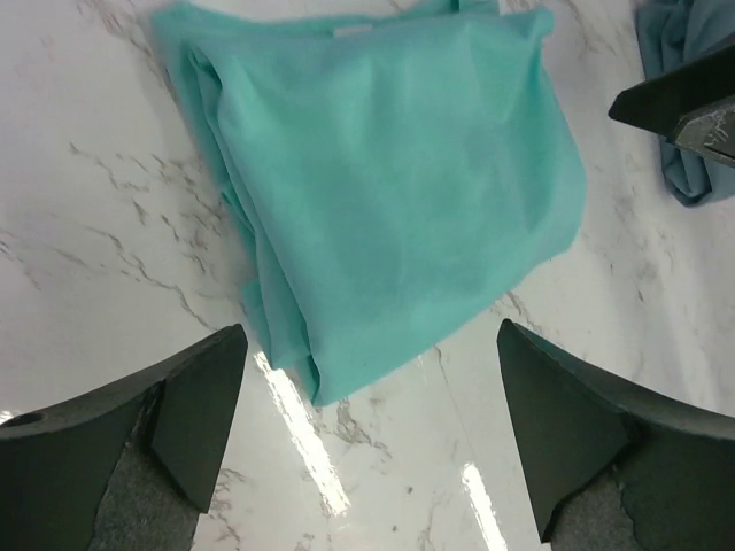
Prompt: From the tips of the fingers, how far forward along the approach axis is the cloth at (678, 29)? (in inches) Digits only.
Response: 13.7

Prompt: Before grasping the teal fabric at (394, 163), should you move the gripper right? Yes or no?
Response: yes

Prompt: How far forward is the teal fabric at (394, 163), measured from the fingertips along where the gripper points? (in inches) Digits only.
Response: 3.9

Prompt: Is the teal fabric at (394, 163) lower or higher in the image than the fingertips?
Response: higher

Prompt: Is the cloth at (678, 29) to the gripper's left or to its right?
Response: right

